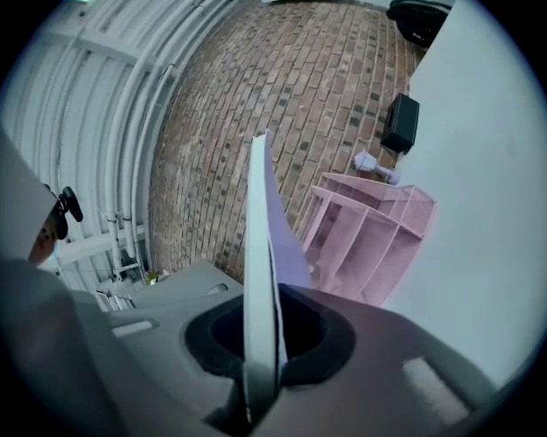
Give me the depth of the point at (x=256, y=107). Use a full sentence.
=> The point at (x=256, y=107) is at a depth of 58.1 centimetres.
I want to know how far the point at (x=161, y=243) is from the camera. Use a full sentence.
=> The z-distance from the camera to the point at (x=161, y=243) is 111.6 centimetres.
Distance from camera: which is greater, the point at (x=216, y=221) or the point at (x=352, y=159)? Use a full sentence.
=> Between the point at (x=216, y=221) and the point at (x=352, y=159), the greater distance from the camera belongs to the point at (x=216, y=221).
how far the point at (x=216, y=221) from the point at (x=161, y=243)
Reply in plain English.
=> Straight-line distance, the point at (x=216, y=221) to the point at (x=161, y=243): 90.2 centimetres.
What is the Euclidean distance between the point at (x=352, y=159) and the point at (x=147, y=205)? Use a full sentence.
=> distance from the point at (x=352, y=159) to the point at (x=147, y=205) is roughly 183.5 centimetres
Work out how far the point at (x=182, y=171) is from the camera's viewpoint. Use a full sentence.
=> The point at (x=182, y=171) lies at roughly 83.0 centimetres from the camera.
